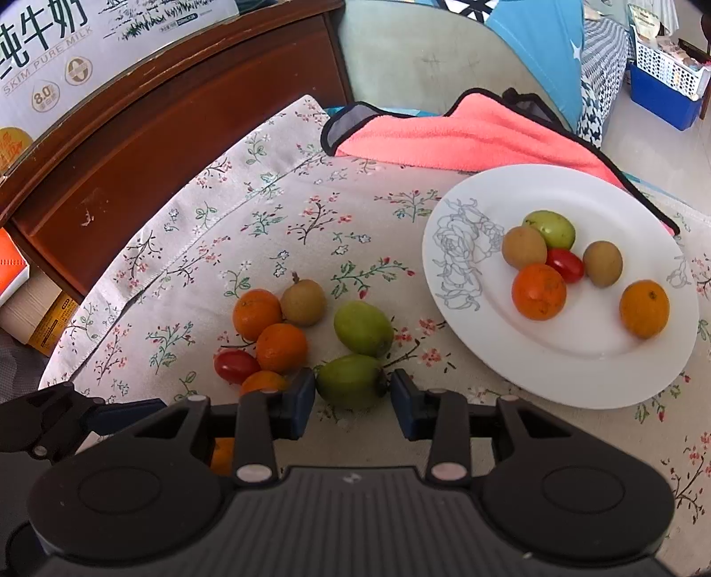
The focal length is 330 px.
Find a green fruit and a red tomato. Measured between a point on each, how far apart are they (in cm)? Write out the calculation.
Green fruit: at (364, 329), depth ≈ 16.8 cm
Red tomato: at (561, 259), depth ≈ 16.8 cm
Difference across the image ≈ 12.5 cm
Depth difference = 16.8 - 16.8 = 0.0 cm
Total distance = √(difference across the image² + depth difference²) = √(12.5² + 0.0²) = 12.5 cm
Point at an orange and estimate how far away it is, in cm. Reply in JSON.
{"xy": [257, 309], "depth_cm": 19.3}
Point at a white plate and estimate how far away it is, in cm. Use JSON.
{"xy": [578, 357], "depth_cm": 14.6}
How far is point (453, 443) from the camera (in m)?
0.067
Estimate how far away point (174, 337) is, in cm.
22.6
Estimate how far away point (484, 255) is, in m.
0.202
